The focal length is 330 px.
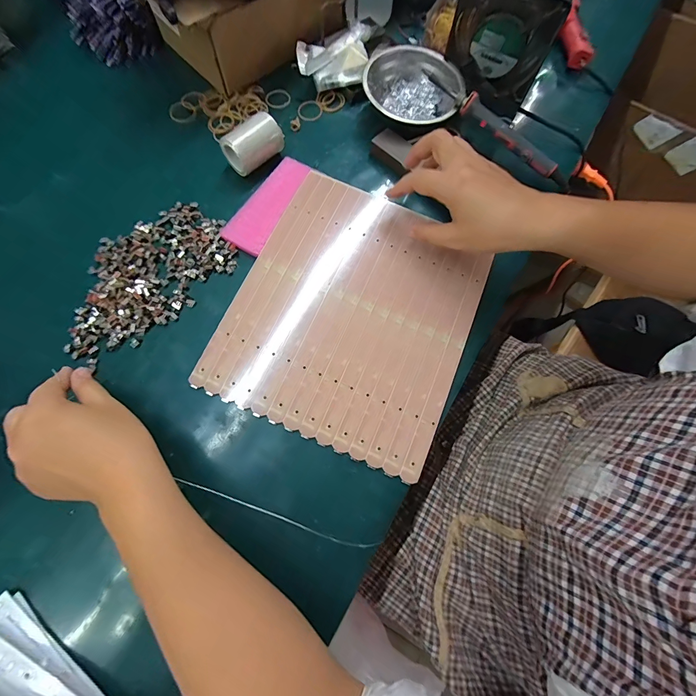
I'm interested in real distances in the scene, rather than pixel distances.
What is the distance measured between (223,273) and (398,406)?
0.788ft

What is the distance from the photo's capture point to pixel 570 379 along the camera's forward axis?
17.03 inches

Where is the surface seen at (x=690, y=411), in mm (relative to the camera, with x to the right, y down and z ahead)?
(225, 42, 220)

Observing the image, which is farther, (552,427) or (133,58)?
(133,58)

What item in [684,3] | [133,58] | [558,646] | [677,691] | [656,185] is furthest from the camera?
[684,3]

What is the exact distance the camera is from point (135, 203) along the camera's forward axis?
412mm

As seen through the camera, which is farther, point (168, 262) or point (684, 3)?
point (684, 3)

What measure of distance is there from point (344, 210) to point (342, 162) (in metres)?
0.083

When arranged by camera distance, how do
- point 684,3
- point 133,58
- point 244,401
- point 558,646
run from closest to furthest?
point 558,646 → point 244,401 → point 133,58 → point 684,3

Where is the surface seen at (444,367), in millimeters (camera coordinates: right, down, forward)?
(99, 20, 343)

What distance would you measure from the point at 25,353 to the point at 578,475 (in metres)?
0.521

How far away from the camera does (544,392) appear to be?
42.3cm

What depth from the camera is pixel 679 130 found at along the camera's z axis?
2.361 feet

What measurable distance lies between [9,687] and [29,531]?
0.345 feet

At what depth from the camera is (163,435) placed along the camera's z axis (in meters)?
0.317

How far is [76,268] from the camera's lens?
387mm

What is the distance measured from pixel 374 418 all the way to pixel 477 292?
0.181 meters

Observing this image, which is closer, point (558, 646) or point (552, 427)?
point (558, 646)

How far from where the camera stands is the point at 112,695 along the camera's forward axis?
258 mm

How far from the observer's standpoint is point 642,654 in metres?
0.170

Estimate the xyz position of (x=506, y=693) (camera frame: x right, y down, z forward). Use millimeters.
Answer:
(162, 353, 342)

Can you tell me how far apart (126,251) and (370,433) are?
33.0 centimetres

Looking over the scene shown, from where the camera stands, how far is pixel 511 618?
32.0 centimetres
